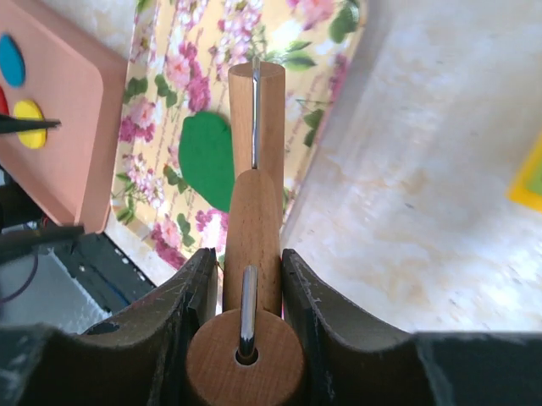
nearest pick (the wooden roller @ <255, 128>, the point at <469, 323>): wooden roller @ <255, 128>
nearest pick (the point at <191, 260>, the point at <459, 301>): point at <191, 260>
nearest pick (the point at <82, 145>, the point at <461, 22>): point at <461, 22>
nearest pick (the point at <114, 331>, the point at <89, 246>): point at <114, 331>
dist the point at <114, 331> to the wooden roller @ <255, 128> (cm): 14.3
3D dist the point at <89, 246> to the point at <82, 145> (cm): 14.9
